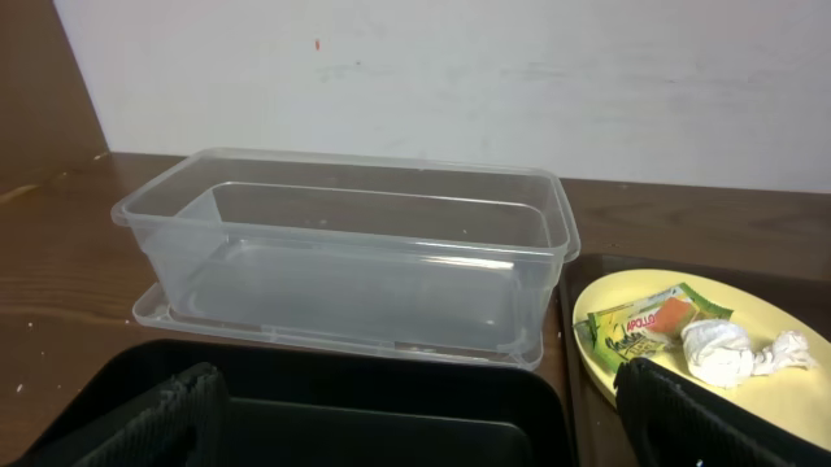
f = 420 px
Q1. What up/down adjustment of the end effector, in its own frame, centers it on the black tray seen at (327, 409)?
A1. Down: 15.2 centimeters

Q2. Range to the plate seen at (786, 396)?
A2. 28.8 centimeters

Q3. teleop check: sideways distance from claw to the plate?
A3. Right: 25.4 centimeters

Q4. gripper to the black tray seen at (327, 409): go left or go right?
A4. Left

Q5. How far ahead of the fingertips, along the approach axis, is the black tray seen at (327, 409)?
A5. 12.6 centimeters

